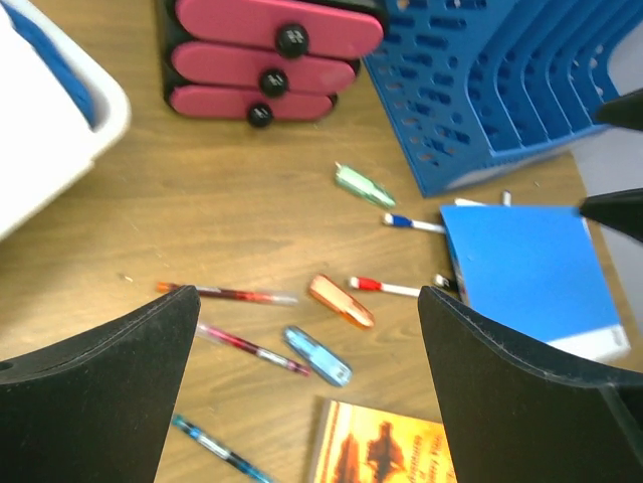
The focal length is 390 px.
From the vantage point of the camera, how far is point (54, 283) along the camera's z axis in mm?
351

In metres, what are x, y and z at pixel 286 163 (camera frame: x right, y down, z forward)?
(-0.045, -0.100, 0.475)

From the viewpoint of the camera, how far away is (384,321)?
469mm

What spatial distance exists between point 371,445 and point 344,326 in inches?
4.91

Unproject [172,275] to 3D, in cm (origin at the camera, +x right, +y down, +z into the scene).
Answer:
(-15.2, 2.9, 39.2)

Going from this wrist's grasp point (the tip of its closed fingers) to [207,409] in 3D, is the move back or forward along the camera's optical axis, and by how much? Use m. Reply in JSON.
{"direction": "forward", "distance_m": 0.223}

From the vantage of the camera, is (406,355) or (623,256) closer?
(406,355)

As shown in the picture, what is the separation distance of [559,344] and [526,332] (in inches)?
2.48

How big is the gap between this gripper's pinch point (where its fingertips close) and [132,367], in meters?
0.067

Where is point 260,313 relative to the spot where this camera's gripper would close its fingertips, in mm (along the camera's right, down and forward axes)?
(-61, 52, 266)

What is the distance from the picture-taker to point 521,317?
1.695 ft

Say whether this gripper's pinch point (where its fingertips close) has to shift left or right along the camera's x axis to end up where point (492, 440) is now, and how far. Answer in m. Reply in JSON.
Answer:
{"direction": "right", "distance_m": 0.044}

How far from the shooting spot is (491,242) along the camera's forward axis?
530mm

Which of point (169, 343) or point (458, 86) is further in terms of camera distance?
point (458, 86)

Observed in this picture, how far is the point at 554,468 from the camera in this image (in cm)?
6.7

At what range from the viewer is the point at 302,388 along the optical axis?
411 millimetres

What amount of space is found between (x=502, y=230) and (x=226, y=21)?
1.419 ft

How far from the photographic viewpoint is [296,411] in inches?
15.87

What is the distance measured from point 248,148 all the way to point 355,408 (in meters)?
0.311

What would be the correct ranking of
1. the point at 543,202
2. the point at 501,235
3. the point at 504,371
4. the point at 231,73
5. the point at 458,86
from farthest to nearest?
1. the point at 543,202
2. the point at 501,235
3. the point at 458,86
4. the point at 231,73
5. the point at 504,371

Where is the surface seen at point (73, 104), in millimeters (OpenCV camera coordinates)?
(-196, -111, 305)

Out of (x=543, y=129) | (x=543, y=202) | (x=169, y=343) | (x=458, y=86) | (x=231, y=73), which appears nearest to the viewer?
(x=169, y=343)

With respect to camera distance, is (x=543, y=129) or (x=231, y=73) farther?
(x=543, y=129)

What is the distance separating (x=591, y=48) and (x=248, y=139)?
0.490 metres

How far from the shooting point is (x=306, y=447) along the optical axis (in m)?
0.398

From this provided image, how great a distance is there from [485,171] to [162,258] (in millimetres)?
399

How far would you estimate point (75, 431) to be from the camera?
7.7cm
